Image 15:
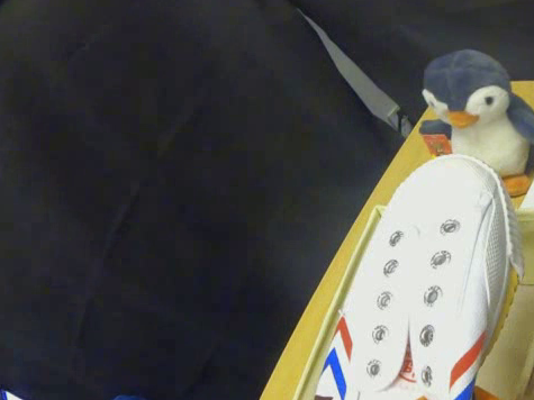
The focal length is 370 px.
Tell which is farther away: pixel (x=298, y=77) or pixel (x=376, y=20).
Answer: Comparing how far pixel (x=298, y=77) and pixel (x=376, y=20) are from the camera, the farther is pixel (x=298, y=77).
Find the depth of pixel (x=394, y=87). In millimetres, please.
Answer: Pixel (x=394, y=87) is at a depth of 960 millimetres.
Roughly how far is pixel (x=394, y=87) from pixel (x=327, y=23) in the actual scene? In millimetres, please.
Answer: The straight-line distance between pixel (x=394, y=87) and pixel (x=327, y=23) is 289 millimetres.
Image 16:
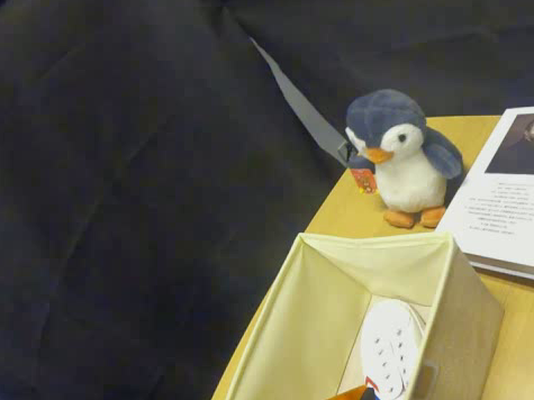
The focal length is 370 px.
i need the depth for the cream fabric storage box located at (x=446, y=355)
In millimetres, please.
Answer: From the lens, the cream fabric storage box located at (x=446, y=355) is about 239 millimetres away.
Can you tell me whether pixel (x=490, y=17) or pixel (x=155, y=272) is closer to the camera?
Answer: In the depth comparison of pixel (x=490, y=17) and pixel (x=155, y=272), the closer one is pixel (x=490, y=17).
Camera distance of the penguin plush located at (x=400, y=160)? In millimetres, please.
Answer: The camera depth at the penguin plush located at (x=400, y=160) is 453 millimetres.
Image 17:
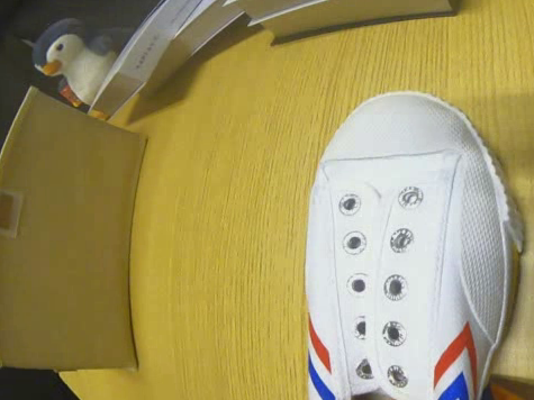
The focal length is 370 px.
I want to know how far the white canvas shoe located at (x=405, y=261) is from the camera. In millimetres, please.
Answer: The photo places the white canvas shoe located at (x=405, y=261) at a depth of 117 millimetres.
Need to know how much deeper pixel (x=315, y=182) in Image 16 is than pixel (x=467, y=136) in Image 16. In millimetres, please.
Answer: The difference in camera distance, pixel (x=315, y=182) in Image 16 minus pixel (x=467, y=136) in Image 16, is 622 millimetres.
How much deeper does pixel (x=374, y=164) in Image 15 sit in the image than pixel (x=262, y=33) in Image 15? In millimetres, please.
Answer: The difference in camera distance, pixel (x=374, y=164) in Image 15 minus pixel (x=262, y=33) in Image 15, is 239 millimetres.
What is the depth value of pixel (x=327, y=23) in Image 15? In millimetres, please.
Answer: The z-distance from the camera to pixel (x=327, y=23) in Image 15 is 898 millimetres.
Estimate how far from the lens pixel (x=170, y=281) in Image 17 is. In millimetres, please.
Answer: The photo places pixel (x=170, y=281) in Image 17 at a depth of 324 millimetres.
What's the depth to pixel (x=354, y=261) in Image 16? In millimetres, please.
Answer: The photo places pixel (x=354, y=261) in Image 16 at a depth of 390 millimetres.
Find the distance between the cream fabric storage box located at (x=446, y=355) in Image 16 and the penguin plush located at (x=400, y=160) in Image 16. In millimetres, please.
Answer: From the cream fabric storage box located at (x=446, y=355) in Image 16 to the penguin plush located at (x=400, y=160) in Image 16 it is 297 millimetres.
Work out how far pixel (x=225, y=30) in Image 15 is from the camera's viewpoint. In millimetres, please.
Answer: By my estimate, pixel (x=225, y=30) in Image 15 is 866 millimetres from the camera.
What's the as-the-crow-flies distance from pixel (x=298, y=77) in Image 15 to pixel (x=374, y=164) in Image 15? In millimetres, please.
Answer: The Euclidean distance from pixel (x=298, y=77) in Image 15 to pixel (x=374, y=164) in Image 15 measures 409 millimetres.
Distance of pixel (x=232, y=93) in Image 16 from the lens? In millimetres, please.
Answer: The distance from the camera to pixel (x=232, y=93) in Image 16 is 1032 millimetres.
